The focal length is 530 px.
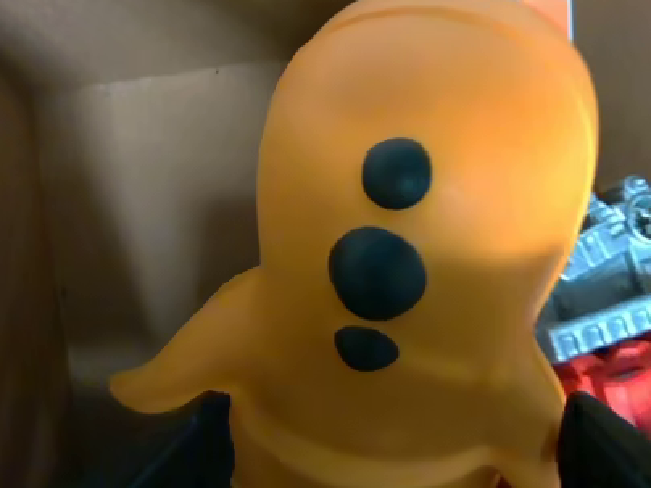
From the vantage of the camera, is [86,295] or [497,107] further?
[86,295]

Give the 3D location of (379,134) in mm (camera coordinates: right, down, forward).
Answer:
(9, -17, 81)

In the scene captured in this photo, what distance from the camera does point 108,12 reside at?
157mm

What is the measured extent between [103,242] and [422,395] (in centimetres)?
12.8

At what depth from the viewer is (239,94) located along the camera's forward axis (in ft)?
0.639

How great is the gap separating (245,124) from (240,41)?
28mm

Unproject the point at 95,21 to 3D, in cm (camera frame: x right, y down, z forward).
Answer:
(-6.6, -6.5, 16.0)

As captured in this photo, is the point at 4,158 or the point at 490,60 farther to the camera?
the point at 4,158

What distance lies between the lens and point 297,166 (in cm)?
8.6

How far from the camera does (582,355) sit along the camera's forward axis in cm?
11.9

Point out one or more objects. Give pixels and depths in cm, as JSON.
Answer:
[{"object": "orange toy", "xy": [416, 237], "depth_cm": 8.1}]

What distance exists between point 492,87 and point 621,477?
0.058 metres

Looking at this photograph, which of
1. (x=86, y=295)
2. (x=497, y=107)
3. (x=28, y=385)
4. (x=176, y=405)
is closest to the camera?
(x=497, y=107)

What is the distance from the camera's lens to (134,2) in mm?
155

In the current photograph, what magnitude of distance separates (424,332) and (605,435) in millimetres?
31

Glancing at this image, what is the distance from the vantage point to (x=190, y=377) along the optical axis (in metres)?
0.103

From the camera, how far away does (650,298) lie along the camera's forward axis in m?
0.118

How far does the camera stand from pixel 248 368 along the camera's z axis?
0.327ft
